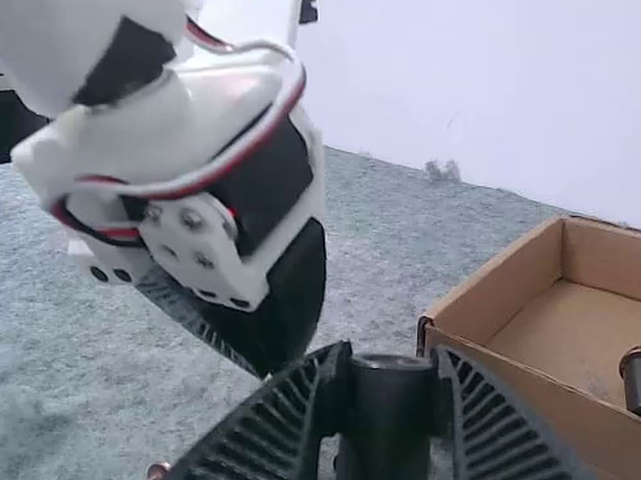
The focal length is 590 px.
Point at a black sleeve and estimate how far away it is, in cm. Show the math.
Location: (381, 448)
Opposite edges: (339, 446), (429, 460)
Apparent span = √((429 - 339)² + (460 - 446)²) = 91 px
Real span ≈ 1.9 cm
Distance = focal length × real span / apparent span = 590 × 1.9 / 91 = 12.3 cm
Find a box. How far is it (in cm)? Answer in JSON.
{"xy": [515, 297], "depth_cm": 31.9}
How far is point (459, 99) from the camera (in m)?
0.54
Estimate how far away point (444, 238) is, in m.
0.43
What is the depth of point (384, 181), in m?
0.55
